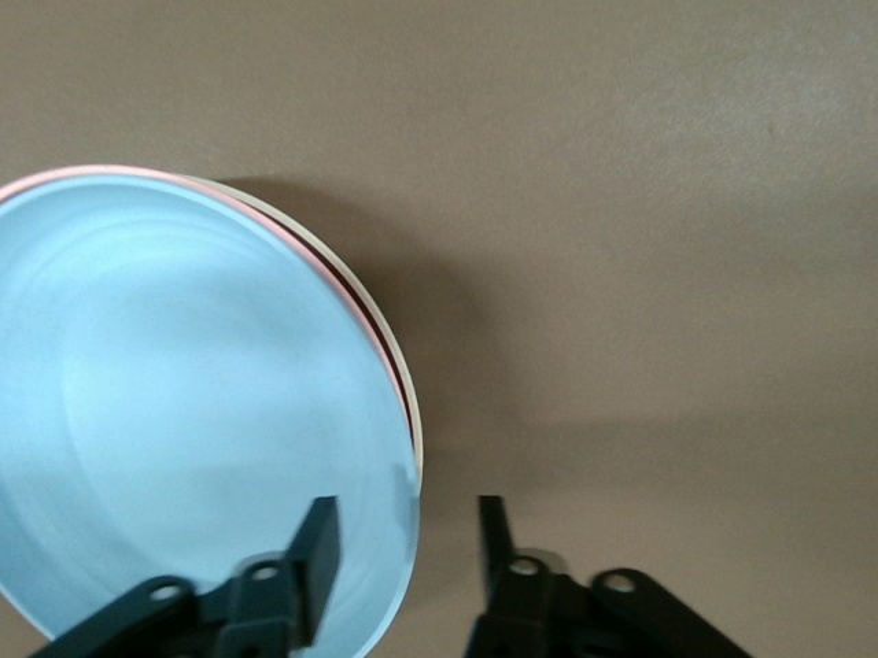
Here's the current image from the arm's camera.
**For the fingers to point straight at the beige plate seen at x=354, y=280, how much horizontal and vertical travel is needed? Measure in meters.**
0.017 to the left and 0.075 up

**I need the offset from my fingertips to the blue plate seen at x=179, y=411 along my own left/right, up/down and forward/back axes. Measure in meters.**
0.094 to the left, 0.022 up and 0.050 forward

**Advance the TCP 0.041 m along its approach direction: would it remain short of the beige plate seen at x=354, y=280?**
No.

